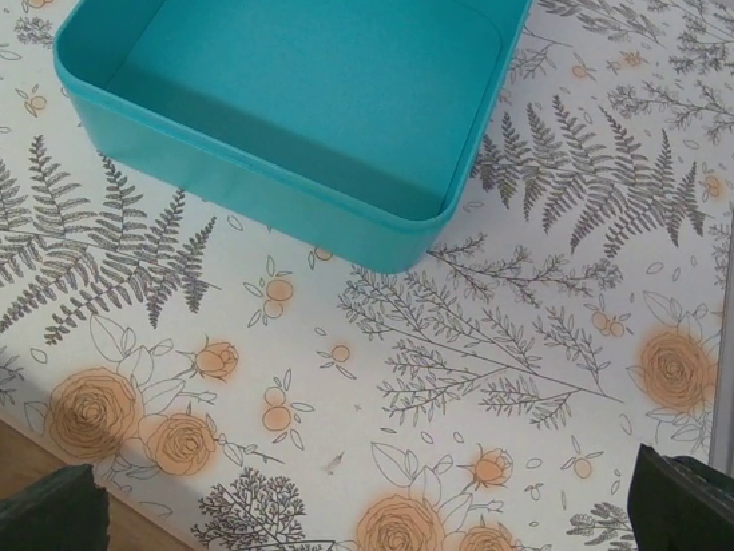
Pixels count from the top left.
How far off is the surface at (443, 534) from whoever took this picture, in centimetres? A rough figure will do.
Approximately 26 cm.

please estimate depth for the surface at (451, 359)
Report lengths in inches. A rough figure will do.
The surface at (451, 359) sits about 11 in away.

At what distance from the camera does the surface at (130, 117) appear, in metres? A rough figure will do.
Maybe 0.24 m.

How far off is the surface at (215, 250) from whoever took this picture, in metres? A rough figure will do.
It's 0.28 m away.

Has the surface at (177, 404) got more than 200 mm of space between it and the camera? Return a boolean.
true

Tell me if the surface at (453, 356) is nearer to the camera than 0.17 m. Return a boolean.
false

